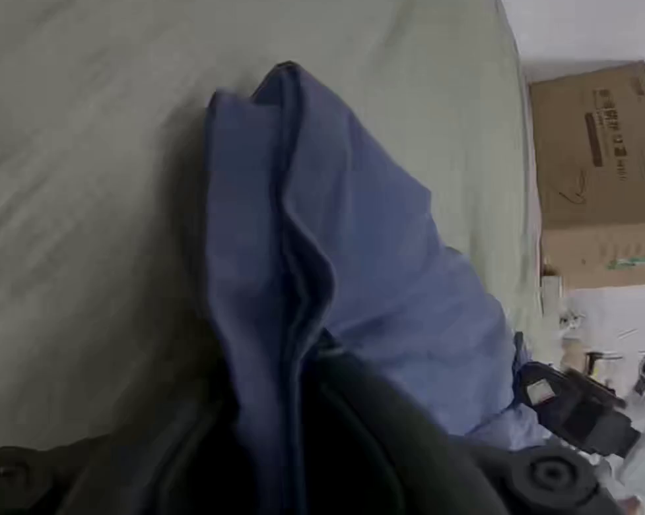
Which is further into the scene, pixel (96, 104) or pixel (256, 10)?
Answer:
Pixel (256, 10).
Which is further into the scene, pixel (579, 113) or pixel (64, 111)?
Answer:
Pixel (579, 113).
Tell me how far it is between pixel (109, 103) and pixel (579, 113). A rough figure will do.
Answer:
137 cm.
